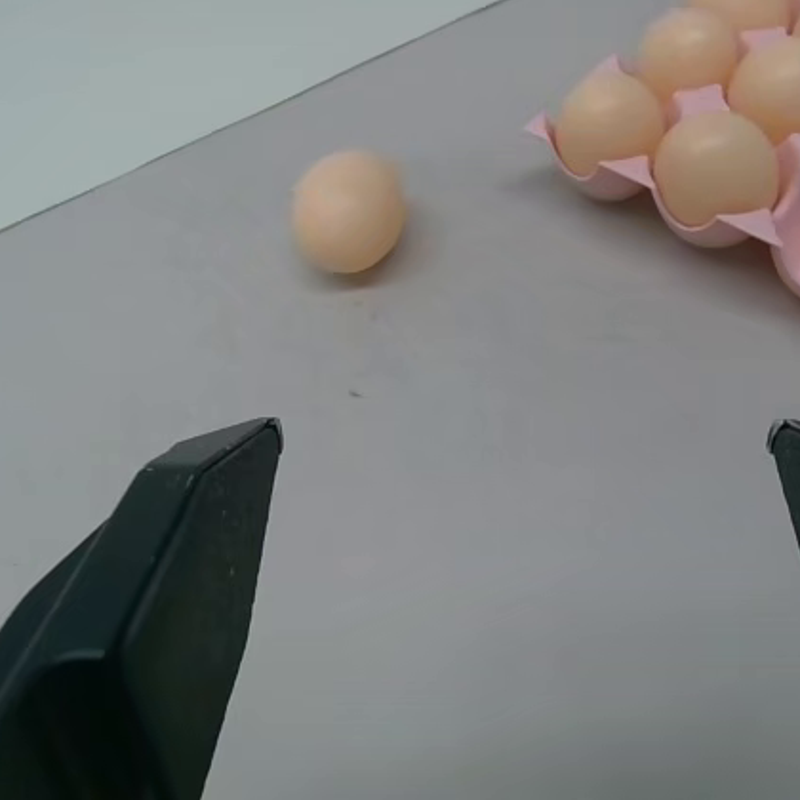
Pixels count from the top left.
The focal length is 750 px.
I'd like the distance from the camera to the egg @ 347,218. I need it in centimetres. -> I'd estimate 24.0 centimetres.
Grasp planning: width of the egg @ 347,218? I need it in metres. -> It measures about 0.037 metres.
